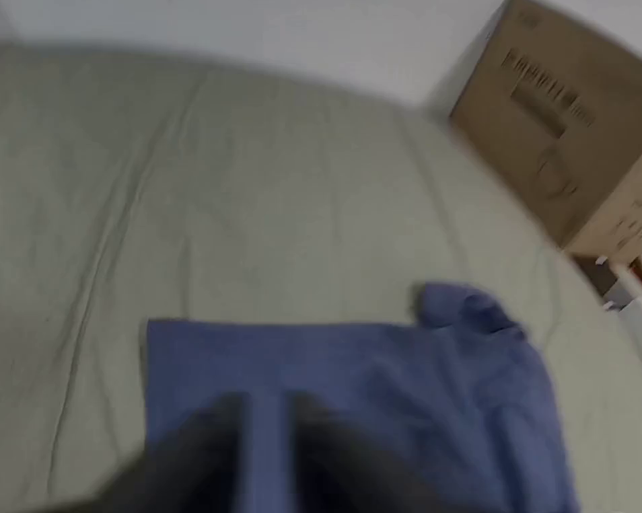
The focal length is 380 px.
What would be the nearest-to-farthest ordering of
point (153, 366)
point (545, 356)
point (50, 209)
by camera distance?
point (153, 366)
point (50, 209)
point (545, 356)

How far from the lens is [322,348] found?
1.250 ft

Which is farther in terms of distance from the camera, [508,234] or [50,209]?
[508,234]

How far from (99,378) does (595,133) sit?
1015 millimetres

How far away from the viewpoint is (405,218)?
614 millimetres

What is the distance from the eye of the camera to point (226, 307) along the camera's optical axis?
37.0 centimetres

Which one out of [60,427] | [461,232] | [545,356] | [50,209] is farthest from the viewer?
[461,232]

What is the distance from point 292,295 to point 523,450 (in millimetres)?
333

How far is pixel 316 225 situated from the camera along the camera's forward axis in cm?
51.2

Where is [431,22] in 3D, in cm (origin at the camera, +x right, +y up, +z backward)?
(32.8, 63.8, -91.1)

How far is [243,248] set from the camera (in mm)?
433

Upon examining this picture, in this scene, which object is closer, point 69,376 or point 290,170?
point 69,376

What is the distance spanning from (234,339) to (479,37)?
44.06 inches

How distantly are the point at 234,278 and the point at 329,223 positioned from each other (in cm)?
17.7

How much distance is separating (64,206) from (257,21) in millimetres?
690

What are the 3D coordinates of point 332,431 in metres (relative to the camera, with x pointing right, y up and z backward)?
(0.004, -0.041, -0.085)

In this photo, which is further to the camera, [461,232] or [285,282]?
[461,232]

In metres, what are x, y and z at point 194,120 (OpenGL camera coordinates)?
(-0.206, 0.229, -0.586)

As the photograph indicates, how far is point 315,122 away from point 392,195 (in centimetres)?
23.2

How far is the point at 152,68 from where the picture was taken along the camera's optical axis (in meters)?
0.670

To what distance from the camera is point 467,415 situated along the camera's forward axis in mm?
386

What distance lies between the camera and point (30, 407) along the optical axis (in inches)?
8.96

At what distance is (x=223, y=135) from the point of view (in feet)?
1.906
